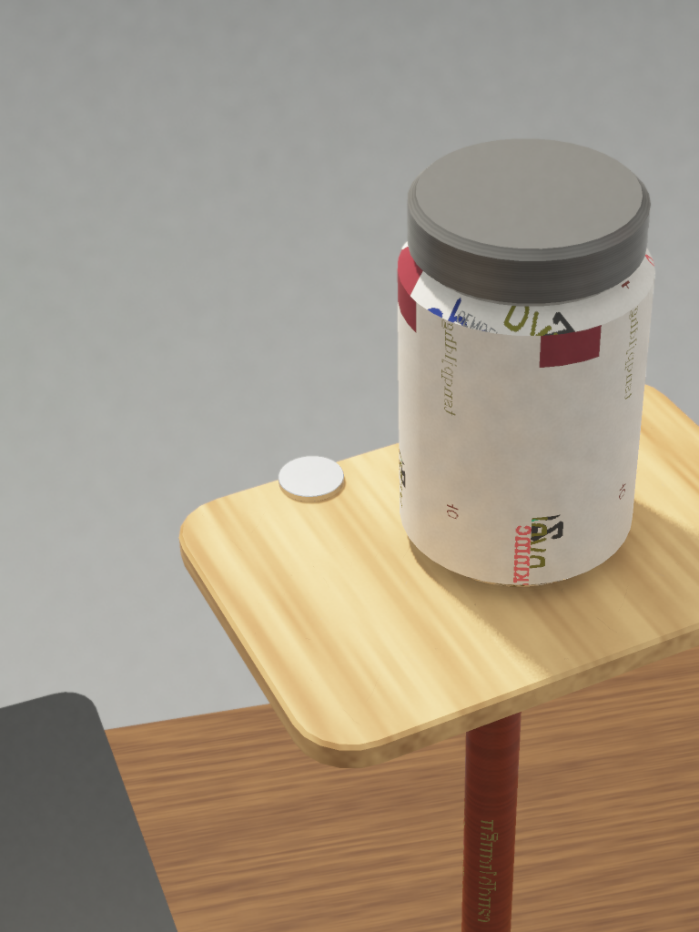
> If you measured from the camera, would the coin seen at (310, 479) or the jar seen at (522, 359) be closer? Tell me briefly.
the jar
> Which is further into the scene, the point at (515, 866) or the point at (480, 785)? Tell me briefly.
The point at (515, 866), by depth.
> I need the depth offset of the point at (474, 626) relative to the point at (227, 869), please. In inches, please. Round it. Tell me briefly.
-9 inches, approximately.
